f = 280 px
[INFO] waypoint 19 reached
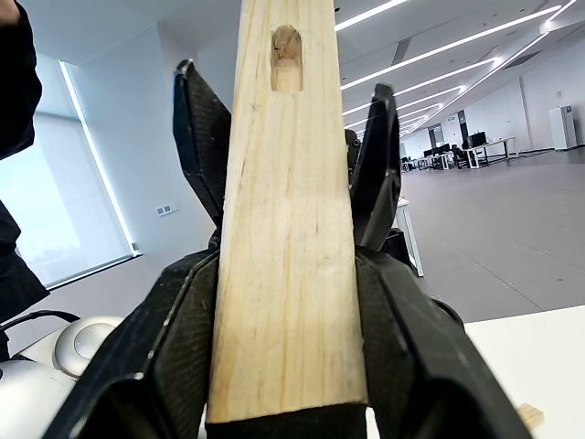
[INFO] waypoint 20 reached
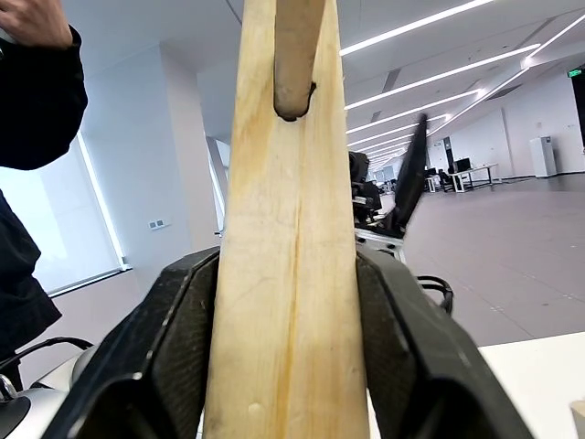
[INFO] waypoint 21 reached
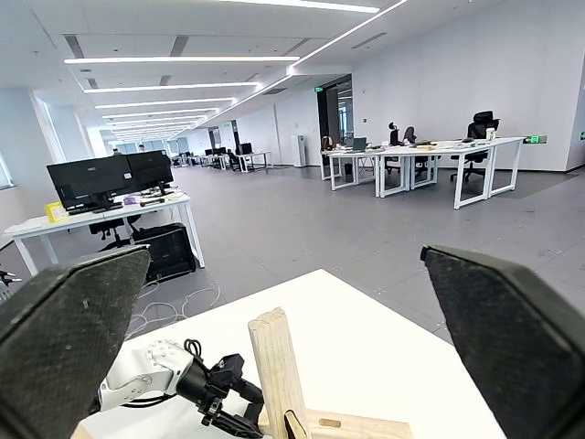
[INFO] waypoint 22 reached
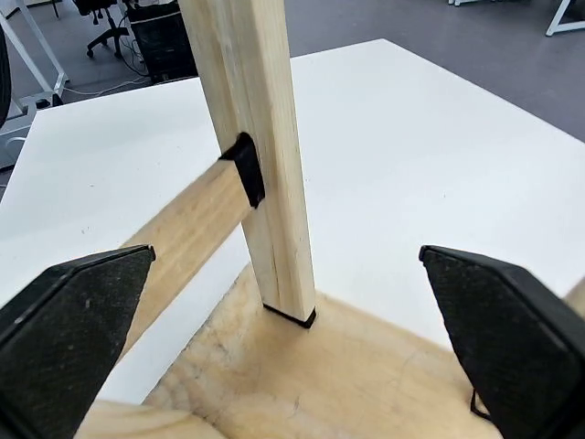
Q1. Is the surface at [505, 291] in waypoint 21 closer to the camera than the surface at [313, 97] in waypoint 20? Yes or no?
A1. Yes.

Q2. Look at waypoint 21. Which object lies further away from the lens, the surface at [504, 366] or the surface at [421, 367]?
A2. The surface at [421, 367].

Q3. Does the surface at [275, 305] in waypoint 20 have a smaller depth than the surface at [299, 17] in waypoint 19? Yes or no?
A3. Yes.

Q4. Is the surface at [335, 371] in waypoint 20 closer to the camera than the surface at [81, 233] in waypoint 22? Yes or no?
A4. Yes.

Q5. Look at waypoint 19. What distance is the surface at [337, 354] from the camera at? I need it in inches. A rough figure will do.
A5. 3 in.

